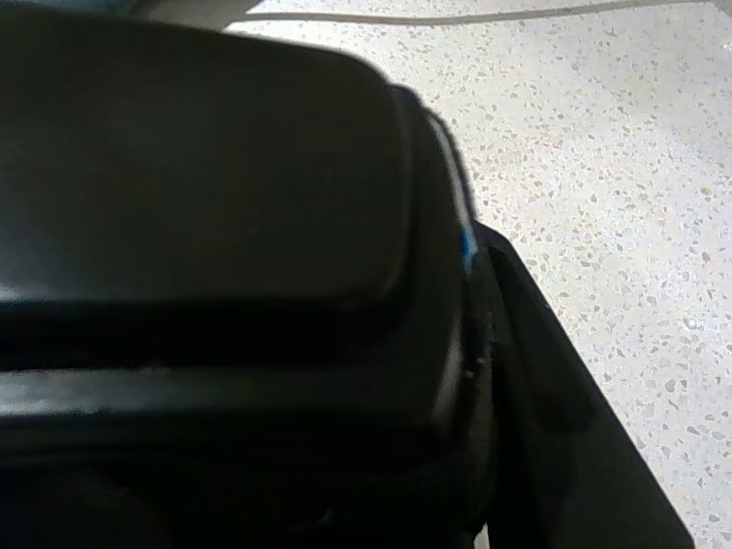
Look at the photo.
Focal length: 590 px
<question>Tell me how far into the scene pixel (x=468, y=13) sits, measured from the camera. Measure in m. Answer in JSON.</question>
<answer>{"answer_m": 0.367}</answer>
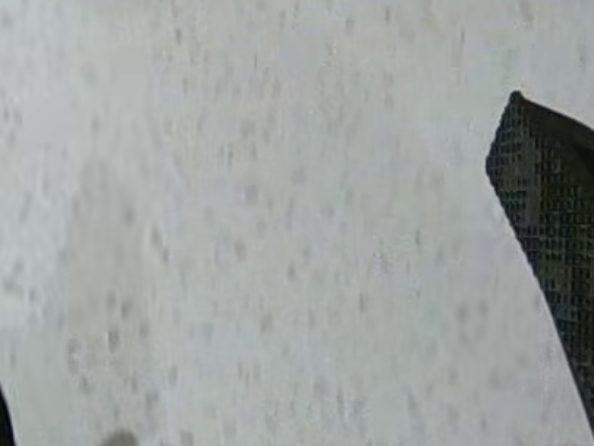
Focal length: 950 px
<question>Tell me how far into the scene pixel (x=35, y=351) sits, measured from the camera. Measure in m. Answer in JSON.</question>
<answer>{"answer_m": 0.229}</answer>
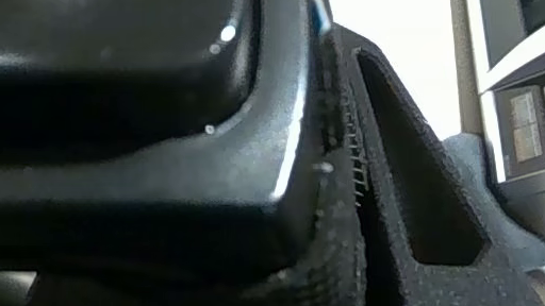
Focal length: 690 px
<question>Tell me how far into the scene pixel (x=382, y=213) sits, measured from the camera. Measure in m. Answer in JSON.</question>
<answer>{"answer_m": 0.083}</answer>
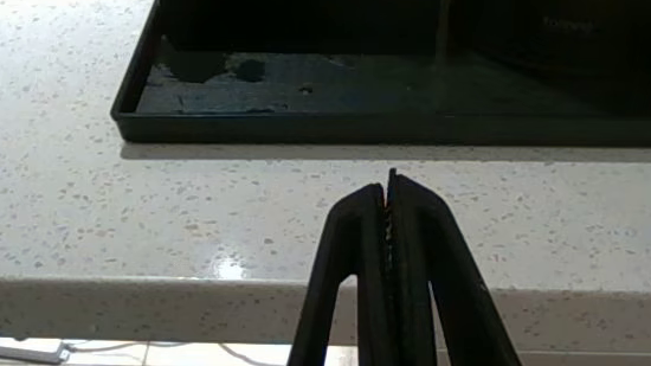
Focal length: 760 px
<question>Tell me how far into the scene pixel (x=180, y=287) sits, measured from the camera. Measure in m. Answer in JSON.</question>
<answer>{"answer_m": 0.302}</answer>
